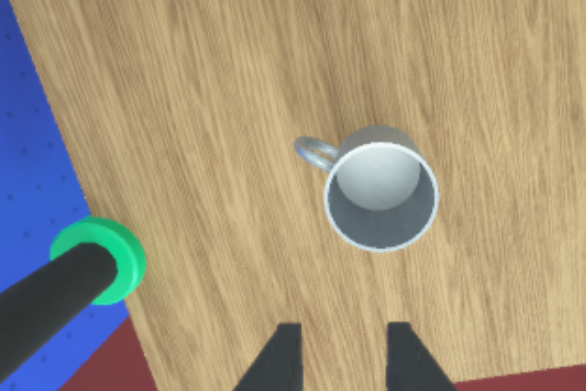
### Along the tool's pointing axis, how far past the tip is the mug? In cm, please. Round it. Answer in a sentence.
Only counting the approach direction, the mug is forward of the fingertip plane by 31cm.

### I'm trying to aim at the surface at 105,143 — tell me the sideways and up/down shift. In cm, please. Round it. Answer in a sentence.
Before approaching the surface at 105,143, the arm must first move 23cm left and 1cm up.

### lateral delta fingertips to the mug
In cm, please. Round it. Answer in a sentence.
The side-to-side move that centers the gripper on the mug is 3cm right.

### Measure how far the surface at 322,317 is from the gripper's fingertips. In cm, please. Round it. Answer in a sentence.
Right now, the surface at 322,317 is 36cm from the gripper tips.

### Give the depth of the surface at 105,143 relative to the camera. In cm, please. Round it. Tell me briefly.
The scene depth at the surface at 105,143 is 43cm.

